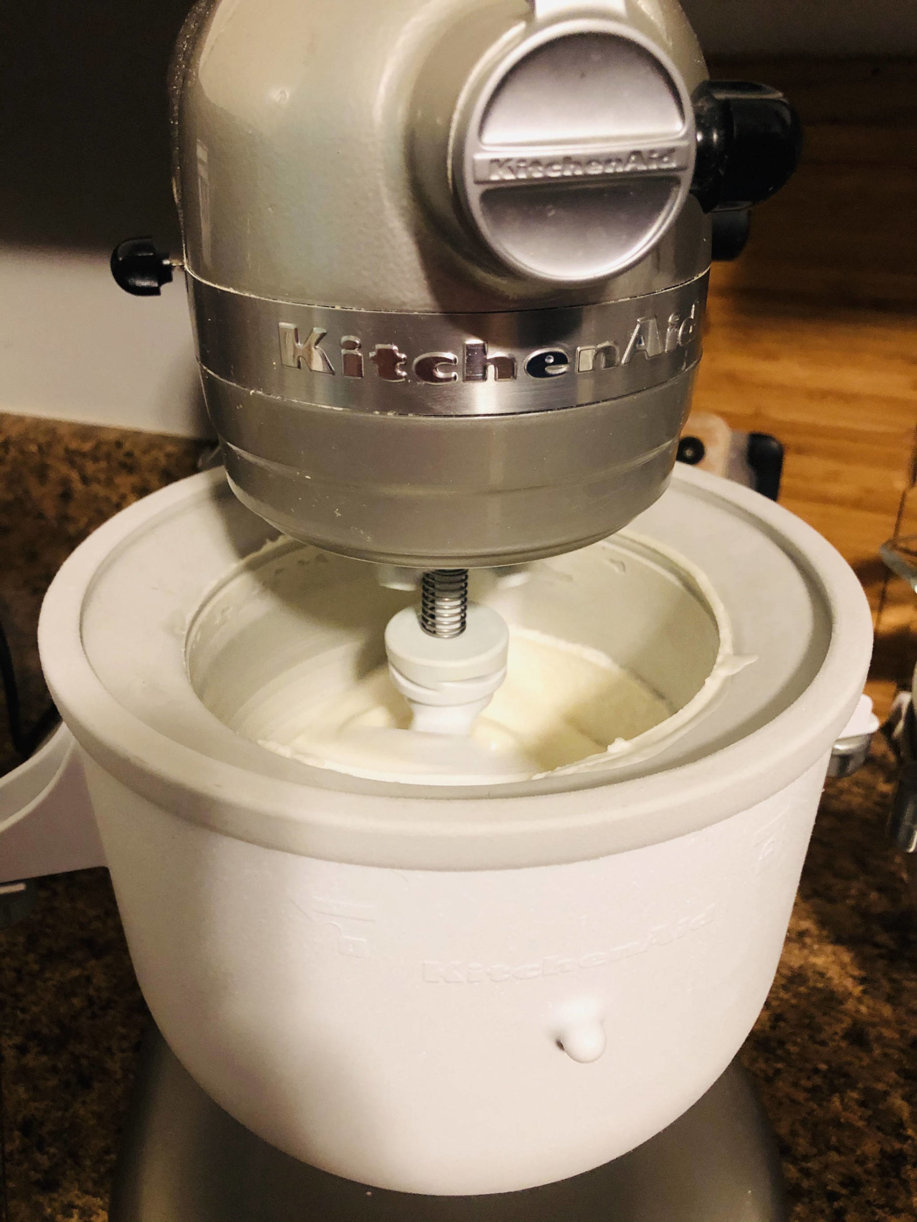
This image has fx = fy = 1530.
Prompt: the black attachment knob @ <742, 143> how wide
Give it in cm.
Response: About 3.2 cm, judging by the image.

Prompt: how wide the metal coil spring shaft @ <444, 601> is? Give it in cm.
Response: 1.5 cm

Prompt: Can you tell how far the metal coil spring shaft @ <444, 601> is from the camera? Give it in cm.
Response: It's 50.1 cm away.

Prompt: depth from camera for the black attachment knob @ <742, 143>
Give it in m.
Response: I'd estimate 0.379 m.

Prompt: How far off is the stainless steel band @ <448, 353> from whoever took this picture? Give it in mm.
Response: About 382 mm from the camera.

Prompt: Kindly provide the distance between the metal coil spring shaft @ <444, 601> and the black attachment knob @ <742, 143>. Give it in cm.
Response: It comes to 18.2 cm.

